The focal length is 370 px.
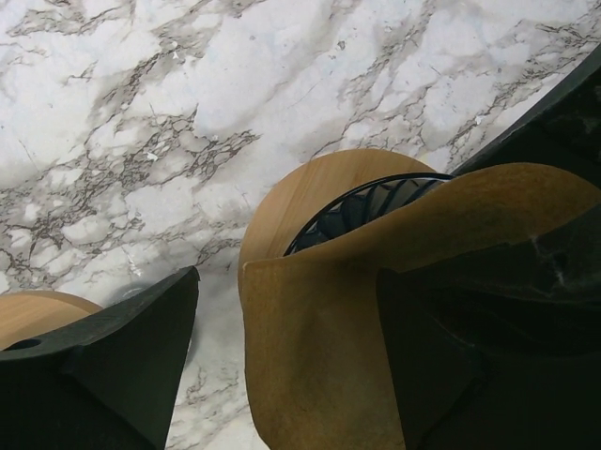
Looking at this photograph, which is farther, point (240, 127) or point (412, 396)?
point (240, 127)

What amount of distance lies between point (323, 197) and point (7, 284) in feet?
0.99

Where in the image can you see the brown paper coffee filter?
[319,367]

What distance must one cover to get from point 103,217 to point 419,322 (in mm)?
296

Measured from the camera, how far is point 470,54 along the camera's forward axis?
1.027ft

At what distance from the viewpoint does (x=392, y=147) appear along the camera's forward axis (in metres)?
0.32

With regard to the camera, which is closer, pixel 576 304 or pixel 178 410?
pixel 576 304

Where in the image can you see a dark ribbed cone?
(376, 201)

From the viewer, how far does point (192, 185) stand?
31.2 cm

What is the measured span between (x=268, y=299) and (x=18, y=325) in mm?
137

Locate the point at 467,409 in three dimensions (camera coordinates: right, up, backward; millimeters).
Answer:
(31, -34, -68)

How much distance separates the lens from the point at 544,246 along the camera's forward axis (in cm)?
8.9

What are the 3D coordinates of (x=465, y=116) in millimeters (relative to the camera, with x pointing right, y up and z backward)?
(140, 98, -316)

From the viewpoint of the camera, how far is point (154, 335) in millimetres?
104

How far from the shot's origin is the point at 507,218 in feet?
0.33

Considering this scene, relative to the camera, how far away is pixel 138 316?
0.09 m

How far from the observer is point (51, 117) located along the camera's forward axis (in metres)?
0.30

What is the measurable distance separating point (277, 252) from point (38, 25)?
30.2 cm

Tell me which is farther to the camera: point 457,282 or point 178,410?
point 178,410
